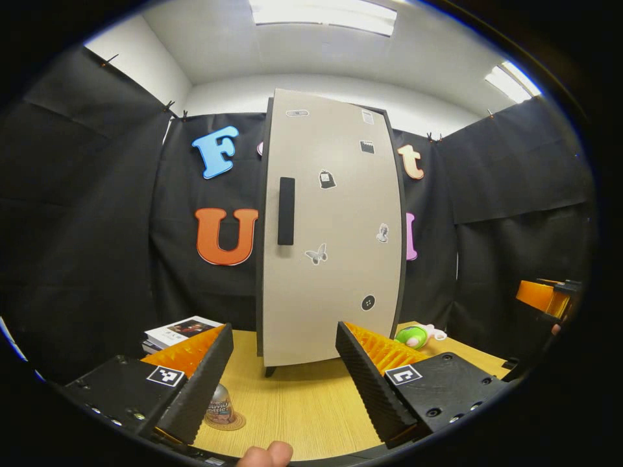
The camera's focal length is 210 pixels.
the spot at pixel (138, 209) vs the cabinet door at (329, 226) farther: the spot at pixel (138, 209)
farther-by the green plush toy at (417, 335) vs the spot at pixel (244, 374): 0.08 m
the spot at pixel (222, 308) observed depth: 0.79 m
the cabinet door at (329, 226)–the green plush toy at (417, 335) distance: 0.51 m
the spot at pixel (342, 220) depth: 0.42 m
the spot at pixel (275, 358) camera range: 0.34 m
